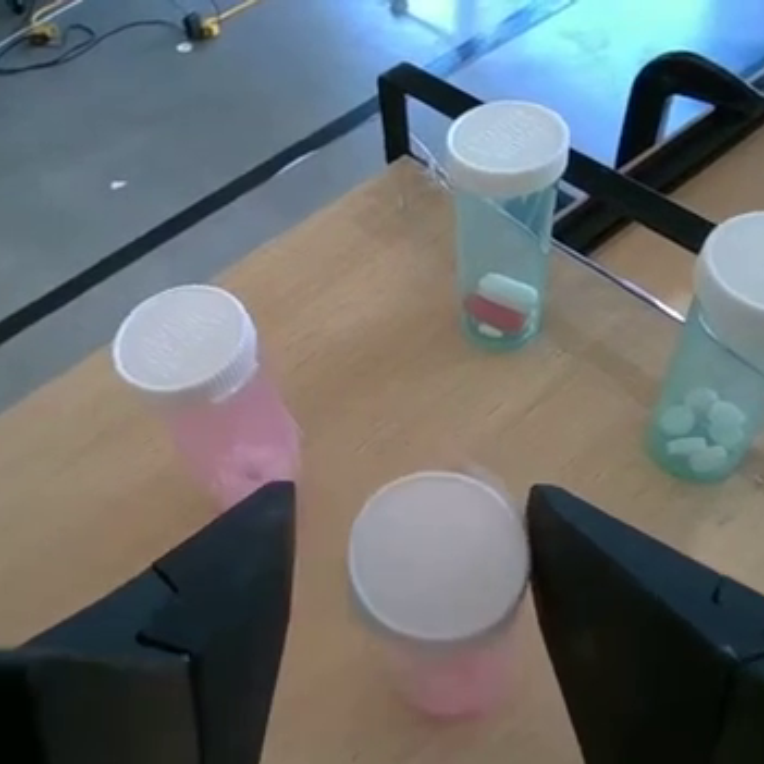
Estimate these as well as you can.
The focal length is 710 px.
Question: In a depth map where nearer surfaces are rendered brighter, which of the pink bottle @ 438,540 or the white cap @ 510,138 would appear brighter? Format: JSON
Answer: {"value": "the pink bottle"}

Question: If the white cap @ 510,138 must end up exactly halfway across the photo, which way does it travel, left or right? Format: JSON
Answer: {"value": "left"}

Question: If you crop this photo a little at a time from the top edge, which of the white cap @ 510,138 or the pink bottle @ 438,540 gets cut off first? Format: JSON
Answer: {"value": "the white cap"}

